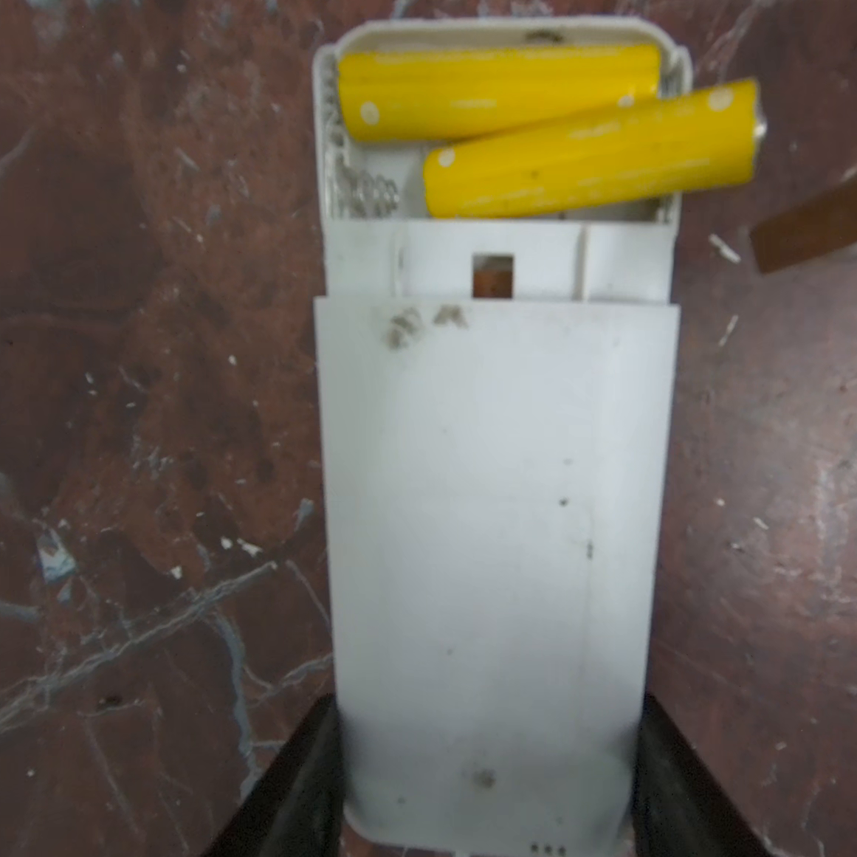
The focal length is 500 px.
Sorting the white plastic remote control at (494, 499) and the coil spring at (366, 193) by pixel row counted from the top, smallest first, which ends up first in the list: the white plastic remote control at (494, 499) or the coil spring at (366, 193)?
The coil spring.

Scanning this photo from bottom to top, which do you reach first, the coil spring at (366, 193) or the white plastic remote control at (494, 499)?
The white plastic remote control.

